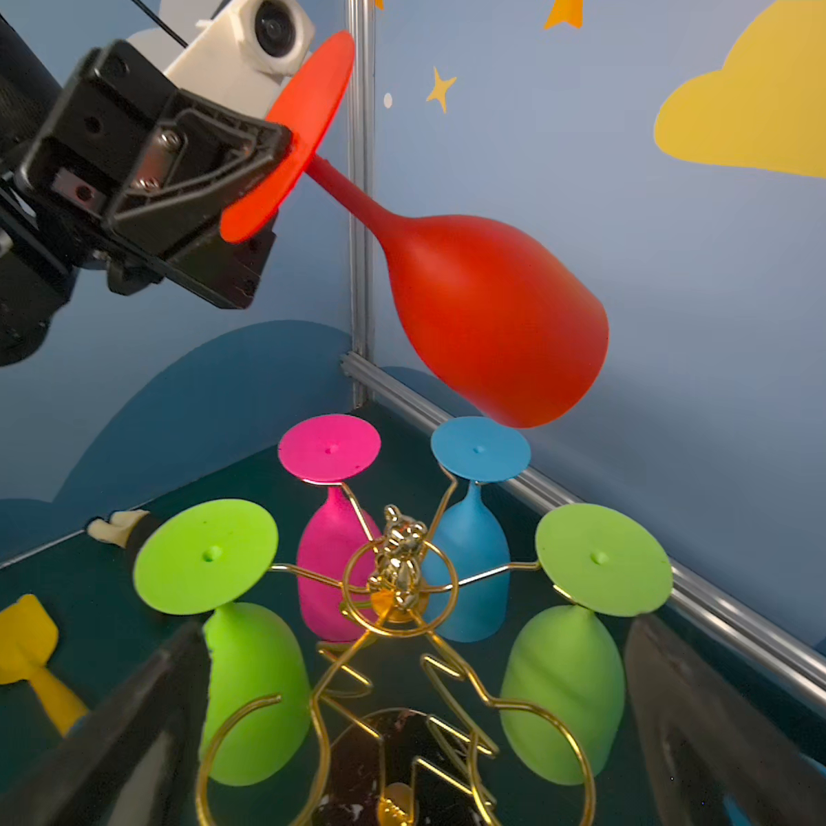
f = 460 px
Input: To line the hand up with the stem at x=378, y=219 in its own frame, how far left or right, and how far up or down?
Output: Left by 0.4in; up by 2.2in
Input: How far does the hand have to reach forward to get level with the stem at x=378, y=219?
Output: ~5.2in
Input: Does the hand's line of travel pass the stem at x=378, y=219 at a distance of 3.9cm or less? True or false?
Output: False
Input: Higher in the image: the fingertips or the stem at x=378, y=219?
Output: The stem at x=378, y=219
